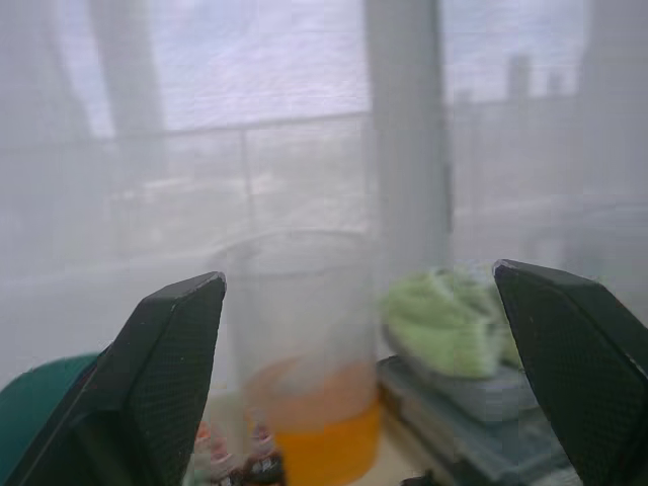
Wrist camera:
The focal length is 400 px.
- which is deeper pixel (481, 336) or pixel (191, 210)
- pixel (191, 210)
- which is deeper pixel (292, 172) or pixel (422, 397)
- pixel (292, 172)
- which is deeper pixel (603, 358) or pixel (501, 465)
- pixel (501, 465)
